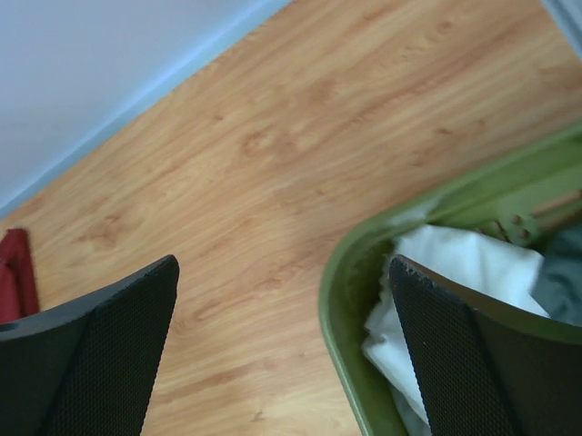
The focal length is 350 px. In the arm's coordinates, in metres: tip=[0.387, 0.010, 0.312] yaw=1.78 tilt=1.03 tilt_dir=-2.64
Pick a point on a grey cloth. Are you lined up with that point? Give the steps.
Grey cloth: at (556, 292)
Going straight down, the gripper lands at: (380, 257)
Offset right in the image ≈ 0.141 m
Offset up in the image ≈ -0.028 m
Image right, in the arm's axes = (cos(yaw), sin(yaw)) = (cos(1.78), sin(1.78)) = (-0.208, 0.978)
Image up, in the arm's axes = (-sin(yaw), cos(yaw)) = (-0.978, -0.208)
Move = offset right * image right + offset up * image up = 0.141 * (-0.208, 0.978) + (-0.028) * (-0.978, -0.208) = (-0.002, 0.144) m
Goal = tip + move = (0.387, 0.010) + (-0.002, 0.144) = (0.385, 0.154) m
Length of the move = sqrt((-0.002)^2 + 0.144^2) = 0.144 m
Lined up (within 0.02 m)? 0.144 >= 0.02, so no
